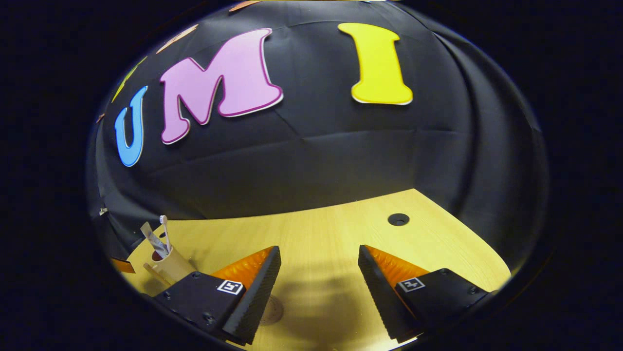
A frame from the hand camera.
Q: What's the depth of the spot at (x=359, y=210) in this frame in cm?
A: 41.2 centimeters.
Q: What depth does the camera see the spot at (x=338, y=285) at in cm?
A: 19.8 centimeters.
Q: How far away does the spot at (x=403, y=103) sit from the point where this was shot in cm?
A: 31.2 centimeters.
Q: Could you estimate how far the spot at (x=342, y=230) is from the camera in cm?
A: 34.3 centimeters.
Q: How much is the distance from the spot at (x=342, y=230) to the spot at (x=359, y=210) in cm?
A: 9.9 centimeters.
Q: Distance between the spot at (x=350, y=261) and the spot at (x=326, y=133) please
Give it in cm.
A: 31.2 centimeters.
Q: Now determine: the spot at (x=405, y=111) or the spot at (x=350, y=261), which is farther from the camera?
A: The spot at (x=405, y=111).
Q: i need the depth for the spot at (x=326, y=133)
Give it in cm.
A: 35.0 centimeters.
